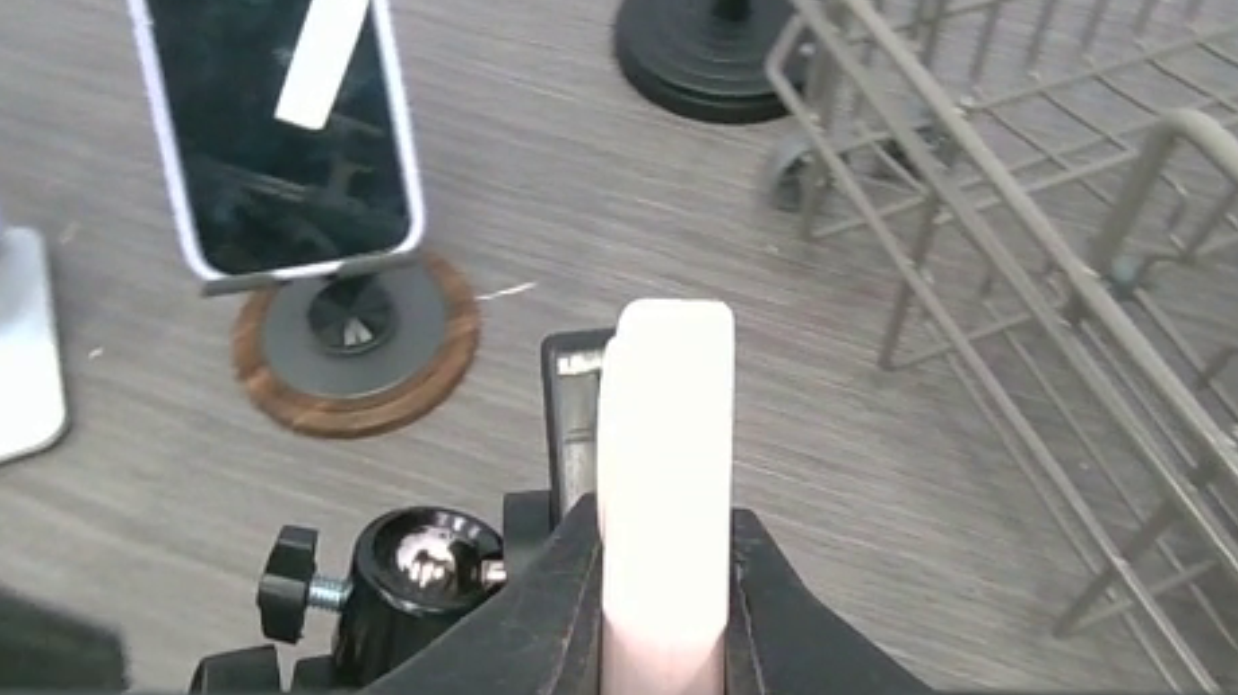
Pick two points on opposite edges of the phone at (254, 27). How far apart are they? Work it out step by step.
True size ≈ 7.8 cm
Edge pixels: (137, 49), (389, 4)
Apparent size = sqrt((389 - 137)^2 + (49 - 4)^2) = 256 px
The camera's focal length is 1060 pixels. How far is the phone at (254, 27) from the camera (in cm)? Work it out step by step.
Depth = focal length * true size / apparent size = 1060 * 7.8 / 256 = 32.3 cm
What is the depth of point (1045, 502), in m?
0.385
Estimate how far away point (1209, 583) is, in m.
0.368
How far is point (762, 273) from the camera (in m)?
0.438
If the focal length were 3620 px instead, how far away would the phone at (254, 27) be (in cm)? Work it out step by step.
Depth = focal length * true size / apparent size = 3620 * 7.8 / 256 = 110.3 cm
